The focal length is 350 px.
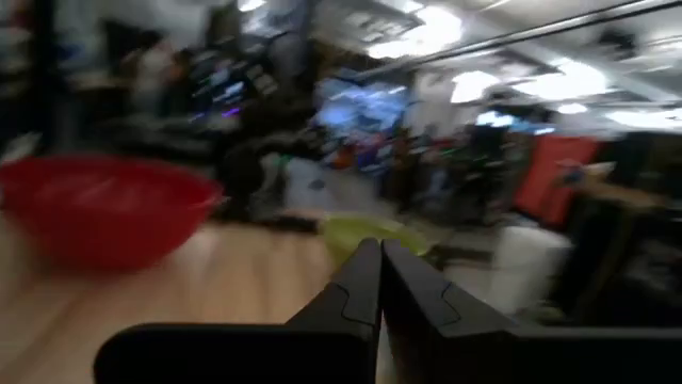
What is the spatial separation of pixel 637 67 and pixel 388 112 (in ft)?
9.951

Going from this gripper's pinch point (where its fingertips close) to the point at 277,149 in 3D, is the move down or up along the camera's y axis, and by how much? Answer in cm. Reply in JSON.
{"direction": "up", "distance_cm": 9.8}

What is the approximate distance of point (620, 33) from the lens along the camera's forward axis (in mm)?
4070

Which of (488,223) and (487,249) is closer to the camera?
(487,249)

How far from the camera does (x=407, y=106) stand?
511.2cm

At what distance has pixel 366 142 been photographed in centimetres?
514.9

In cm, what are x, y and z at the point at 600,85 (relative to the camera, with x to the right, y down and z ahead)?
(319.6, -133.8, 422.5)

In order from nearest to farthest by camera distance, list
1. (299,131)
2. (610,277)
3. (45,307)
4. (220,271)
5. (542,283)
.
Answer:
(45,307)
(220,271)
(299,131)
(610,277)
(542,283)

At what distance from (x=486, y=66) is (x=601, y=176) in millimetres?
2761

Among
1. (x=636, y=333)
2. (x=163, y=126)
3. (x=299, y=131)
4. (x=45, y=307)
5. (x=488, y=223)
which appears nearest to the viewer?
(x=636, y=333)

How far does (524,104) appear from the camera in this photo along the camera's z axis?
464.8 centimetres

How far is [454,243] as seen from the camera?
393.6 centimetres

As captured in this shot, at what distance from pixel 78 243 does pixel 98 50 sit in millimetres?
3717

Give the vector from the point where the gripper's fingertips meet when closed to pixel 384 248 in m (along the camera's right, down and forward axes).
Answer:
(0.001, -0.003, -0.012)

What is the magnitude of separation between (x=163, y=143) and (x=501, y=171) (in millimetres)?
4313

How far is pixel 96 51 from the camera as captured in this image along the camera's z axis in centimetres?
319.9

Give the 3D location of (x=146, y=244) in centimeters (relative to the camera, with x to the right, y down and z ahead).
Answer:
(-23.9, 6.2, 41.8)

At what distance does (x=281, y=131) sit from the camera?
59.4 cm

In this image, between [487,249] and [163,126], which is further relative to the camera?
[487,249]

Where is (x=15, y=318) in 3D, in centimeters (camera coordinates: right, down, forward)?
(-31.5, 12.0, 32.9)

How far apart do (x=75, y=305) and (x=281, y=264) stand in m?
0.283

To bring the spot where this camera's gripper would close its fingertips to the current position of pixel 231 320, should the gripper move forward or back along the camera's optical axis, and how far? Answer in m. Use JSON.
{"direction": "forward", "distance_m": 0.297}

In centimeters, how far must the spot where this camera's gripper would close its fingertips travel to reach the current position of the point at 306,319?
5.3

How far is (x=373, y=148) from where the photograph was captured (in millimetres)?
5133

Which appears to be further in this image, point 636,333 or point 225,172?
point 225,172

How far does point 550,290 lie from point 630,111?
293.7cm

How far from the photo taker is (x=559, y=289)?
8.694ft
